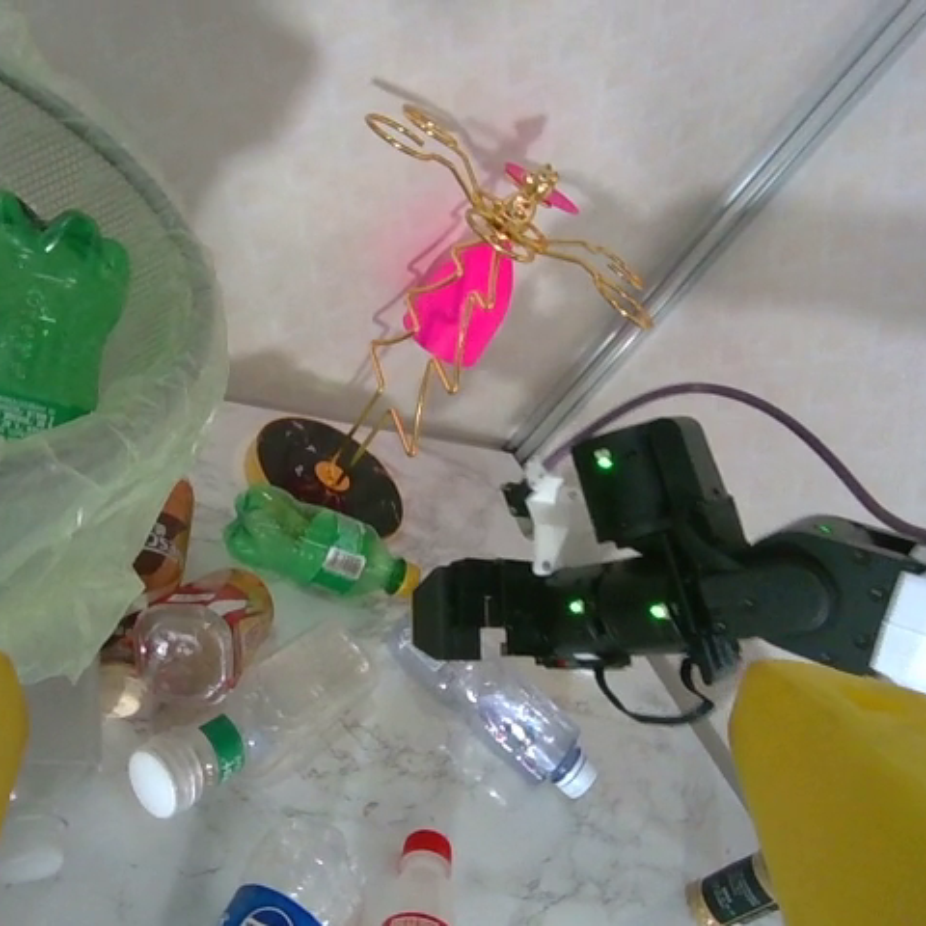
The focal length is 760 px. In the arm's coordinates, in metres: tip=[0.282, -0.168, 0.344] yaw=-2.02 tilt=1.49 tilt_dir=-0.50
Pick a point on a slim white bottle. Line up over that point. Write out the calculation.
Slim white bottle: at (421, 892)
Where the gripper would land: below the image
Gap right in the image ≈ 0.211 m
Gap up in the image ≈ 0.148 m
Image right, in the arm's axes = (cos(yaw), sin(yaw)) = (cos(-2.02), sin(-2.02)) = (-0.434, -0.901)
Image up, in the arm's axes = (-sin(yaw), cos(yaw)) = (0.901, -0.434)
Move = gap right × image right + gap up × image up = 0.211 × (-0.434, -0.901) + 0.148 × (0.901, -0.434) = (0.042, -0.254) m
Target = tip + move = (0.282, -0.168) + (0.042, -0.254) = (0.324, -0.422) m
Distance to move = √(0.042² + (-0.254)²) = 0.257 m
Lined up before the move (within 0.02 m)? 0.257 ≥ 0.02, so no
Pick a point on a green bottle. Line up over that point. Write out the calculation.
Green bottle: at (10, 365)
Where the gripper would land: below the image
Gap right in the image ≈ -0.087 m
Gap up in the image ≈ 0.161 m
Image right, in the arm's axes = (cos(yaw), sin(yaw)) = (cos(-2.02), sin(-2.02)) = (-0.434, -0.901)
Image up, in the arm's axes = (-sin(yaw), cos(yaw)) = (0.901, -0.434)
Move = gap right × image right + gap up × image up = -0.087 × (-0.434, -0.901) + 0.161 × (0.901, -0.434) = (0.183, 0.009) m
Target = tip + move = (0.282, -0.168) + (0.183, 0.009) = (0.465, -0.159) m
Distance to move = √(0.183² + 0.009²) = 0.183 m
Lined up before the move (within 0.02 m)? 0.183 ≥ 0.02, so no
